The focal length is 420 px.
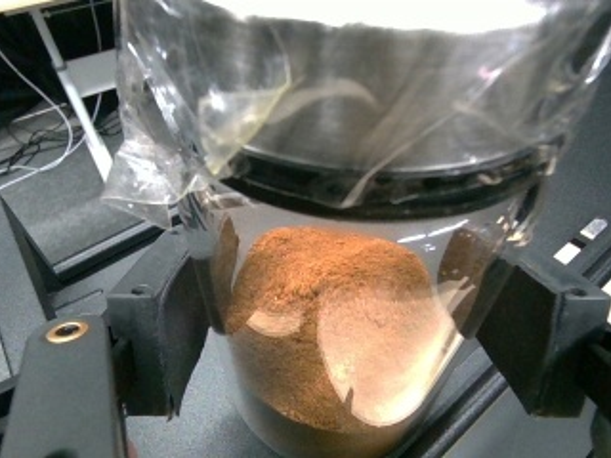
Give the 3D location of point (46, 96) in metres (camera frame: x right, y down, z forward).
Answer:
(-1.082, -0.555, 1.711)

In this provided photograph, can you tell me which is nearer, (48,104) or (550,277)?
(550,277)

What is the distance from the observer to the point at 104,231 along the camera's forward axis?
145.6 centimetres

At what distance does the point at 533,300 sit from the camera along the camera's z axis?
7.9cm

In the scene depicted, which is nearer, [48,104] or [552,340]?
[552,340]

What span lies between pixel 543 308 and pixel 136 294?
7.3cm

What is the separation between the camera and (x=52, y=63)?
1.597 metres

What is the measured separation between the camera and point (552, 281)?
77mm

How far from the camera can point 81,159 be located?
1747mm

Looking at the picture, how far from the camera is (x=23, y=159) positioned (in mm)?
1753

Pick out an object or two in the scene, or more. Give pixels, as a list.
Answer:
- jar (327,287)

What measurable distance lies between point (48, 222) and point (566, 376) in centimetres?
172.1

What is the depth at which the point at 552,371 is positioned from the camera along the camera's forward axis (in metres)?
0.077

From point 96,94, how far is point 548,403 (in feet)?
6.637

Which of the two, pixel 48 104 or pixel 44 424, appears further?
pixel 48 104

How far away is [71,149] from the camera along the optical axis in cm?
179.5

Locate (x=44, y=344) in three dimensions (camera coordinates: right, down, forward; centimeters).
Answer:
(-4.0, 1.8, 6.3)

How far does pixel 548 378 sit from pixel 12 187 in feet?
6.486
